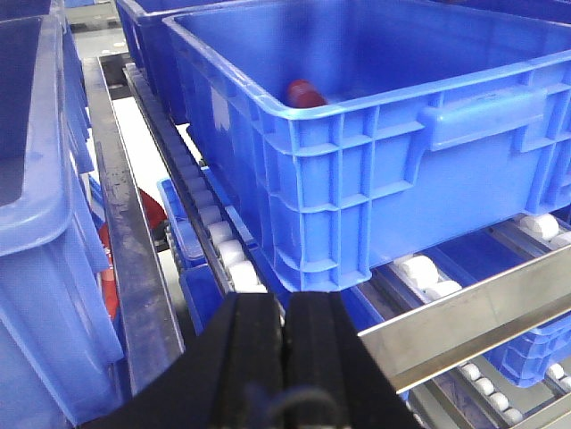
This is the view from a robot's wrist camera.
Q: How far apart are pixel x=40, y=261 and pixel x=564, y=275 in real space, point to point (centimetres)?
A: It comes to 40.5 centimetres.
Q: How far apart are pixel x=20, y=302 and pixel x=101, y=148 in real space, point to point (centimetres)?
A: It comes to 35.7 centimetres.
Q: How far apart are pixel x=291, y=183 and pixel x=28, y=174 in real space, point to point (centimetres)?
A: It comes to 16.3 centimetres.
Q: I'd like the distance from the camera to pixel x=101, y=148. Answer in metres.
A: Roughly 0.534 metres.
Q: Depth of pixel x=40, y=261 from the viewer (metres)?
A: Somewhere near 0.198 metres.
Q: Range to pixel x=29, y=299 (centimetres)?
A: That's 20.6 centimetres.
